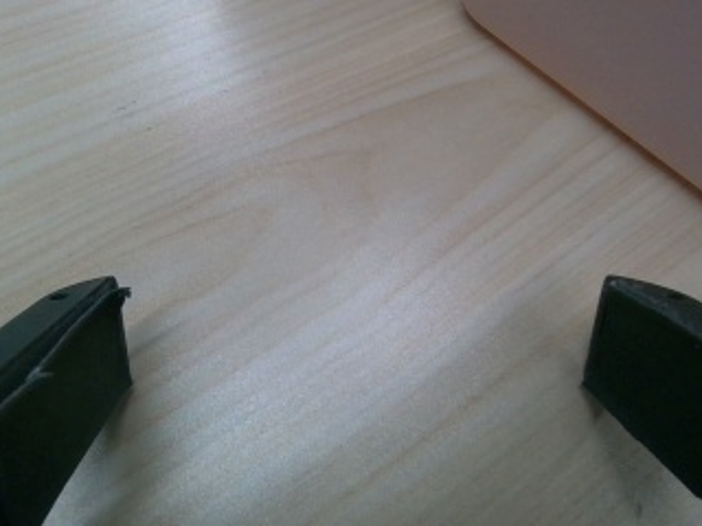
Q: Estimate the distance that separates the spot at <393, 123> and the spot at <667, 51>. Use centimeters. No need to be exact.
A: 6
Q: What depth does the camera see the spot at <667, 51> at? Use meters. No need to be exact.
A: 0.11
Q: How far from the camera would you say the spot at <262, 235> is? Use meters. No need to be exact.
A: 0.11
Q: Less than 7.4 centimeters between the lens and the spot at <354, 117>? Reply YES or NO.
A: NO
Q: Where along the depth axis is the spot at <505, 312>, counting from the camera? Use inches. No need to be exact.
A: 4
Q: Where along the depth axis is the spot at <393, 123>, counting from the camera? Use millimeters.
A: 131
